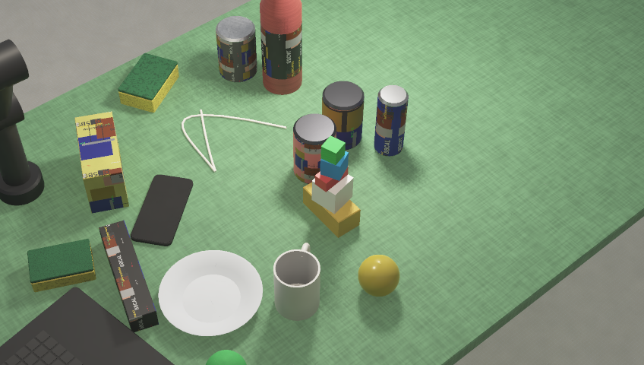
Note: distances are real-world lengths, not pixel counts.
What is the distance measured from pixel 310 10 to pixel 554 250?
2.442 feet

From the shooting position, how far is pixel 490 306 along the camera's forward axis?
5.195 ft

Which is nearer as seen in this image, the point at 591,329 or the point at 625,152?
the point at 625,152

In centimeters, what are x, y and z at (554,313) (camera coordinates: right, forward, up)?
(59.4, 253.3, -33.4)

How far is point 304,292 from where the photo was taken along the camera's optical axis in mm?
1507

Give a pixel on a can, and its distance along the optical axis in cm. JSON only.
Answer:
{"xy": [345, 110], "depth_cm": 172.1}

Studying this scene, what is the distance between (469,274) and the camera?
1625 millimetres

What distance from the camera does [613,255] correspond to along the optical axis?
265.6 centimetres

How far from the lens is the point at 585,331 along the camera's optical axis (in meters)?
2.499

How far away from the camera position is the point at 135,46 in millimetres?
3182

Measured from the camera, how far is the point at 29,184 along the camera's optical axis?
169.3cm

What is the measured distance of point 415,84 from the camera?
1.919m

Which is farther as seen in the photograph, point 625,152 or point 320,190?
point 625,152

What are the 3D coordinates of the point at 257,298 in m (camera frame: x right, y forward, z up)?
(-0.101, 1.564, -0.182)

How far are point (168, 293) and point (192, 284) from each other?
4.6 cm

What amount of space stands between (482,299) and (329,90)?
0.455m

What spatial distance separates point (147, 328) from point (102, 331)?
0.224 feet

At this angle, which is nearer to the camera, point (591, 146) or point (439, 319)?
point (439, 319)
